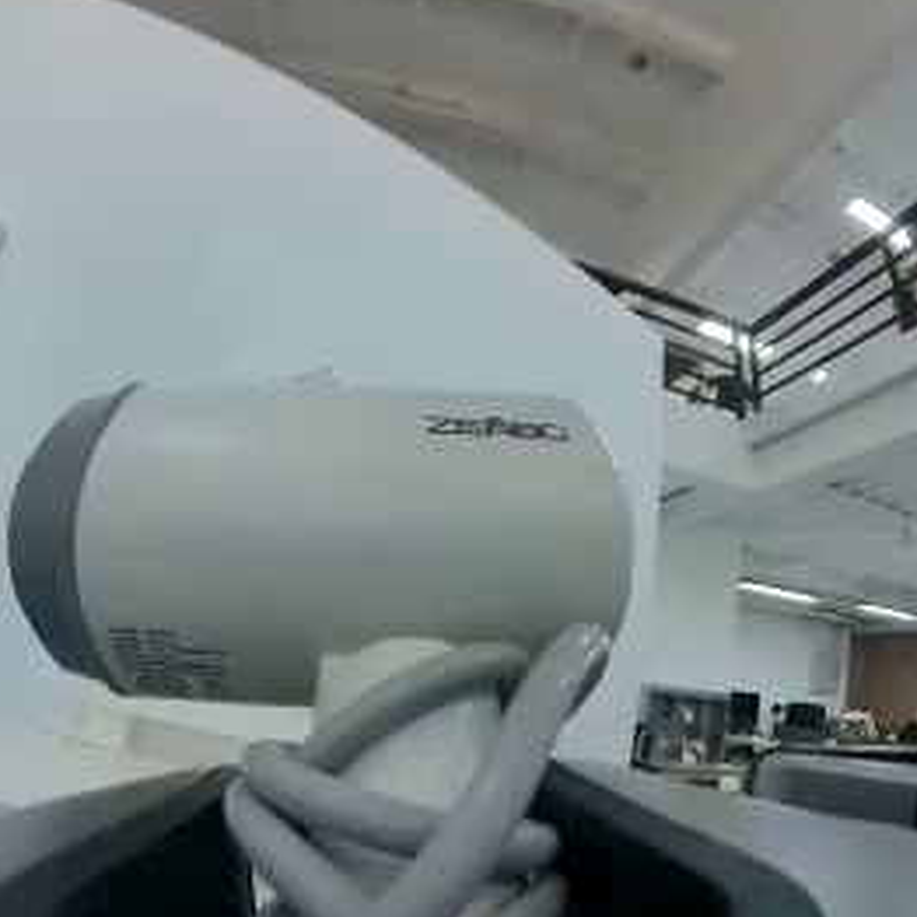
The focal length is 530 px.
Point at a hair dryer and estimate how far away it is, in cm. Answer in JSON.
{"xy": [323, 540], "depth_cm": 10.3}
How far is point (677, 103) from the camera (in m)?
3.972
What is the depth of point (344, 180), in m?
1.380
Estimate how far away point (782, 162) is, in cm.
329.7
